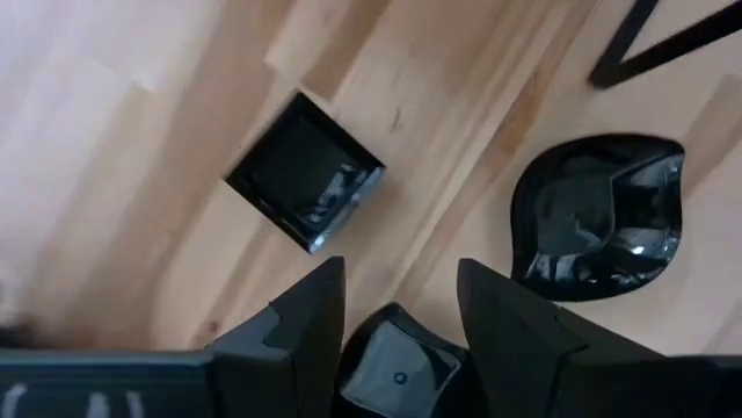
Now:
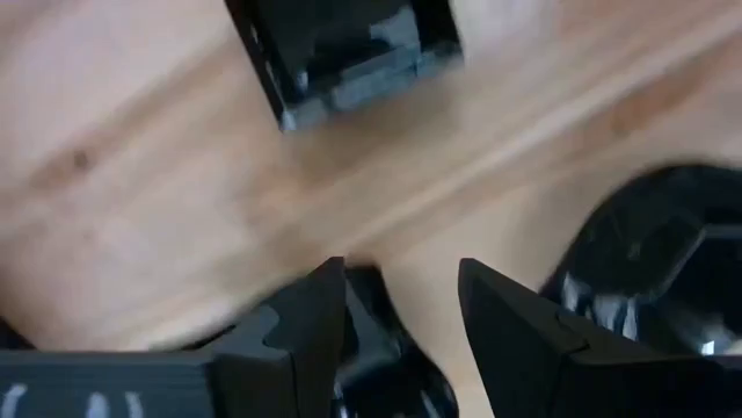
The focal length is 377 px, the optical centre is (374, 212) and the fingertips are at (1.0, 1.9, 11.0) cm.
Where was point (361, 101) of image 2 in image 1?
[346, 214]
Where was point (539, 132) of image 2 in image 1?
[461, 177]
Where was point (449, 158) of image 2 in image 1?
[416, 219]
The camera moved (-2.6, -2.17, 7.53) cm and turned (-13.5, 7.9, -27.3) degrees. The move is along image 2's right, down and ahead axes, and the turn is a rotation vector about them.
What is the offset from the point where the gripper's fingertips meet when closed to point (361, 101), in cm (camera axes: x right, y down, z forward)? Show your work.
Same point in image 1: (346, 214)
Lens distortion: small
With the camera's turn undone = (346, 214) rotated by (13.5, -7.9, 27.3) degrees = (317, 99)
Shift in x = 317 − 361 = -44 px
Pixels from centre = 317 − 374 = -57 px
Depth = (focal length × move right − pixels from centre × move ahead) ÷ shift = (377 × (-2.6) − (-57) × 7.53) ÷ (-44) = (-980.2 − (-429.21)) ÷ (-44) = -550.99 ÷ (-44) = 12.5 cm
Right of the camera = (x − centre x) × depth ÷ focal length = (361 − 374) × 12.5 ÷ 377 = -0.4 cm
Down from the camera = (y − centre y) × depth ÷ focal length = (101 − 212) × 12.5 ÷ 377 = -3.7 cm
Offset = (right, down, depth) − fingertips = (-0.4, -3.7, 12.5) − (1.0, 1.9, 11.0) = (-1.4, -5.6, 1.5) cm
If I closed now, would that point be between the fingertips? no
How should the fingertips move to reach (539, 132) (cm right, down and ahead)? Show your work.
Same point in image 1: (461, 177)
Lens distortion: small
With the camera's turn undone = (461, 177) rotated by (13.5, -7.9, 27.3) degrees = (439, 122)
Shift in x = 439 − 539 = -100 px
Pixels from centre = 439 − 374 = 65 px
Depth = (focal length × move right − pixels from centre × move ahead) ÷ shift = (377 × (-2.6) − 65 × 7.53) ÷ (-100) = (-980.2 − 489.45) ÷ (-100) = -1469.65 ÷ (-100) = 14.7 cm
Right of the camera = (x − centre x) × depth ÷ focal length = (539 − 374) × 14.7 ÷ 377 = 6.4 cm
Down from the camera = (y − centre y) × depth ÷ focal length = (132 − 212) × 14.7 ÷ 377 = -3.1 cm
Offset = (right, down, depth) − fingertips = (6.4, -3.1, 14.7) − (1.0, 1.9, 11.0) = (5.4, -5.0, 3.7) cm
If I closed now, would that point be between the fingertips? no
